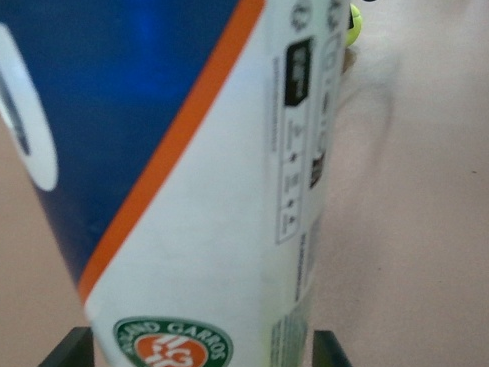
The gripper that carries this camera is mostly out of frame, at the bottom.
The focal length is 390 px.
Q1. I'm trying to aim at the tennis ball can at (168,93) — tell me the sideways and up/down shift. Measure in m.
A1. left: 0.000 m, up: 0.091 m

